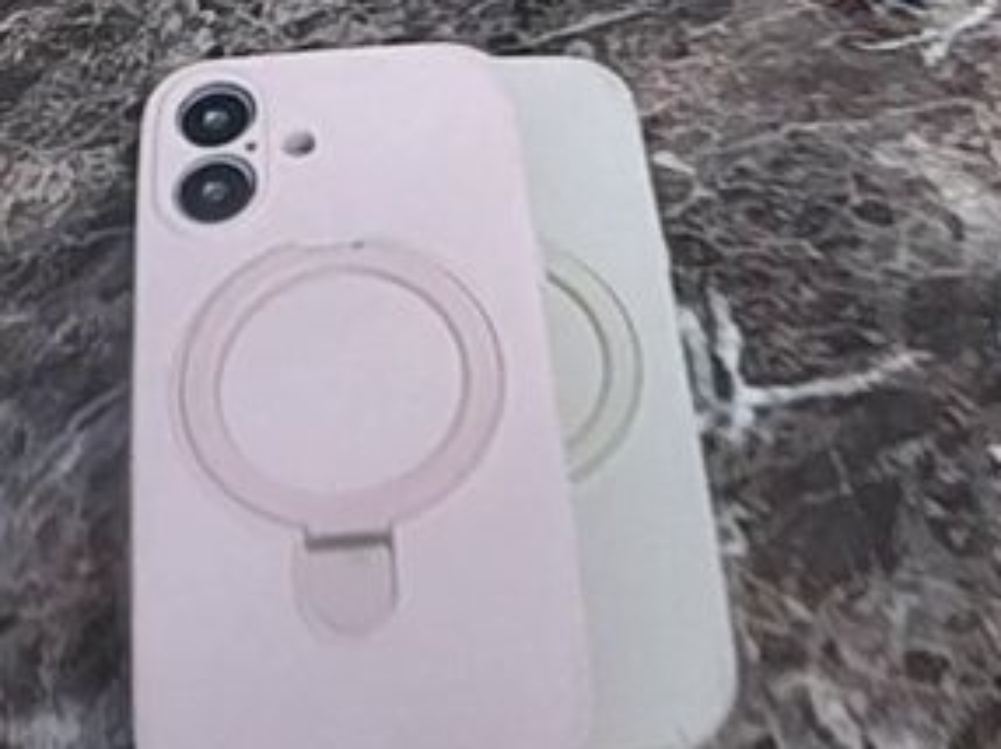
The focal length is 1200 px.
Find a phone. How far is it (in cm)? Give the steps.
Pixel: (358, 635)
Opposite edges: (135, 454), (557, 427)
Apparent size = √((557 - 135)² + (454 - 427)²) = 423 px
Real size ≈ 7.3 cm
Distance = focal length · real size / apparent size = 1200 · 7.3 / 423 = 20.7 cm
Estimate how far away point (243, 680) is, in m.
0.190
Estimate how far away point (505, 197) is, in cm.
22.0
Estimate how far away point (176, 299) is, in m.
0.211
